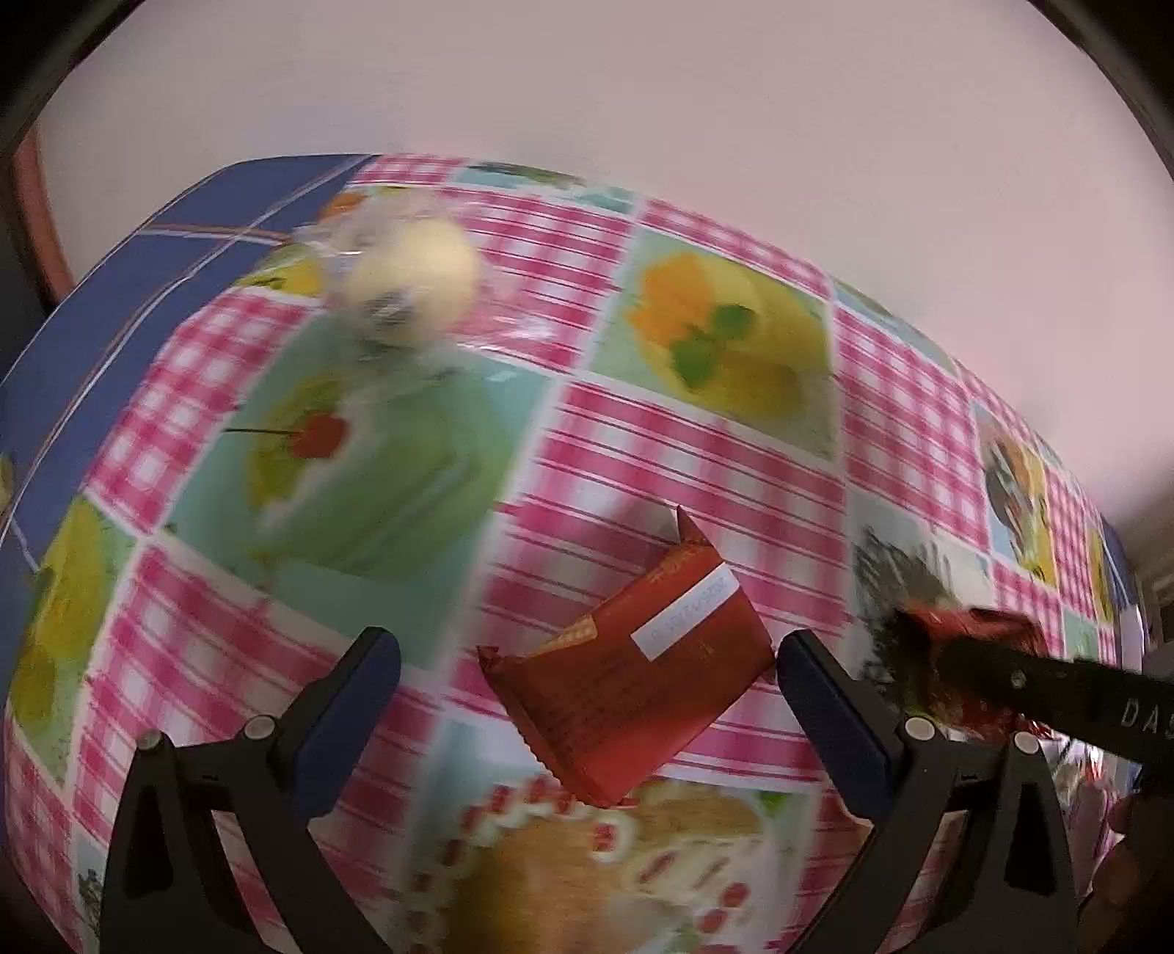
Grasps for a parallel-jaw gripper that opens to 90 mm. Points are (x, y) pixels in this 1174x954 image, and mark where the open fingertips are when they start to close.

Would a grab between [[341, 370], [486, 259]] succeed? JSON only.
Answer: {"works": true}

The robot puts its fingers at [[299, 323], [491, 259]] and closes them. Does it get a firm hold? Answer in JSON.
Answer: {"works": true}

